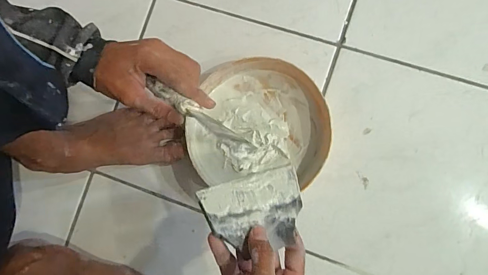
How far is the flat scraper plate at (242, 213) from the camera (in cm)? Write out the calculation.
Opposite edges: (198, 204), (302, 204)
Physical size ~ 10.4 cm
Apparent size = 302 - 198 = 104 px
Focal length ~ 350 px
Depth = focal length * physical size / apparent size = 350 * 10.4 / 104 = 35.0 cm
